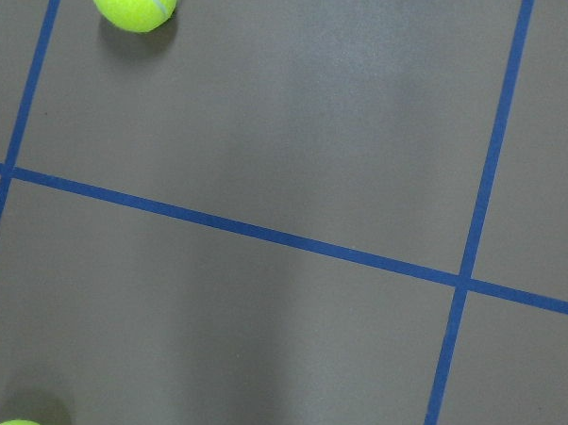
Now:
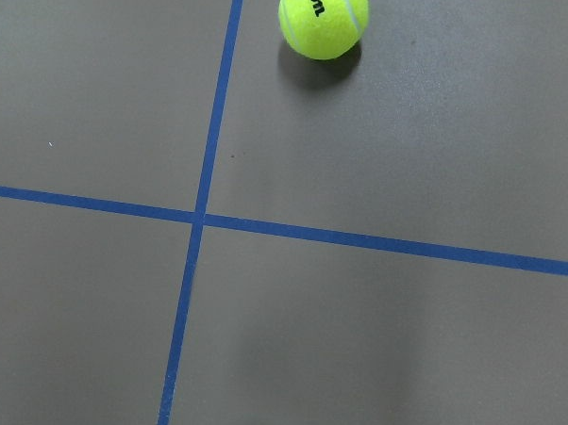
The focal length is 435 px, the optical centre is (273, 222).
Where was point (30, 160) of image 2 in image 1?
out of view
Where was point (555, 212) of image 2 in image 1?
[320, 197]
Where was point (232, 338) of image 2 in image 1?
[30, 286]
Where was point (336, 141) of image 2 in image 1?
[144, 111]
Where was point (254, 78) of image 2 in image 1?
[74, 39]
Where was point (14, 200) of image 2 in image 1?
out of view
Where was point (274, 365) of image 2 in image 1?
[66, 313]
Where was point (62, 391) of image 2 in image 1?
out of view
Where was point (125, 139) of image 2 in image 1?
out of view
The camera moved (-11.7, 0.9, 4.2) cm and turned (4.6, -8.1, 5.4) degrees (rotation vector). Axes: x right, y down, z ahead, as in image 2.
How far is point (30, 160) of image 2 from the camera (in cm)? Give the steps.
Match in image 1: out of view, so can't triangulate
Estimated depth ~ 41.6 cm
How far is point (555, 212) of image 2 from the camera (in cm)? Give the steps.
Match in image 1: (320, 197)
Lens distortion: small
Without the rotation = (320, 197) rotated by (-4.6, 8.1, -5.4) degrees = (382, 224)
Shift in x = 382 - 555 = -173 px
Pixels from centre = 382 - 273 = 109 px
Depth = (focal length * move right - pixels from centre * move ahead) / shift = (435 * (-11.7) - 109 * 4.2) / (-173) = (-5089.5 - 457.8) / (-173) = -5547.3 / (-173) = 32.1 cm
